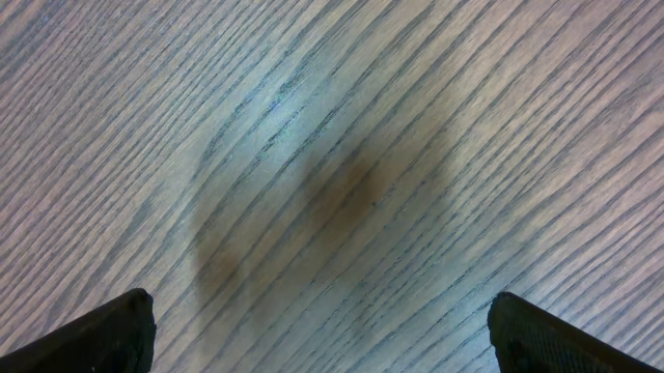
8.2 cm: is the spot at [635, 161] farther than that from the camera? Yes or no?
Yes
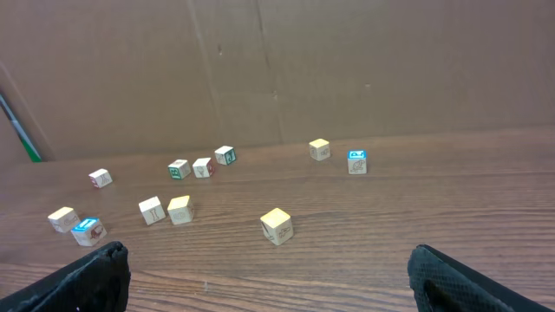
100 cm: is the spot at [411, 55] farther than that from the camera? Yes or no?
No
